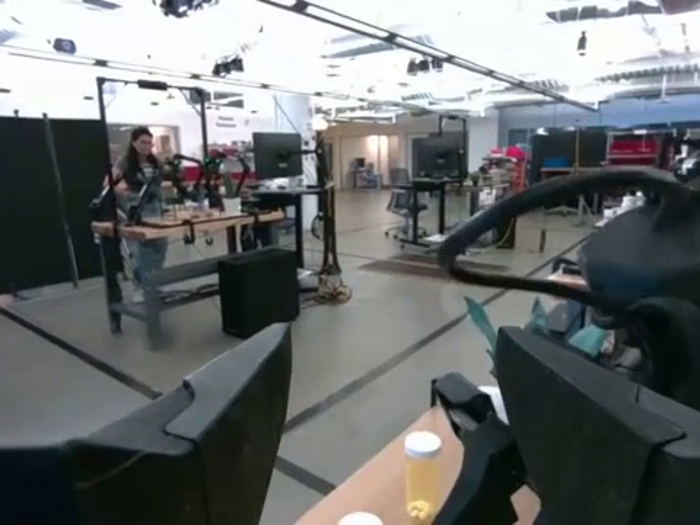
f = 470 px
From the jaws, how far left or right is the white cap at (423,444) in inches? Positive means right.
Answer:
+1.4
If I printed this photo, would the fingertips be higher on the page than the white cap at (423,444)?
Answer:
yes
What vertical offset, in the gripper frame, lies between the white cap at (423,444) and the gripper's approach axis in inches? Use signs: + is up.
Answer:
-7.3
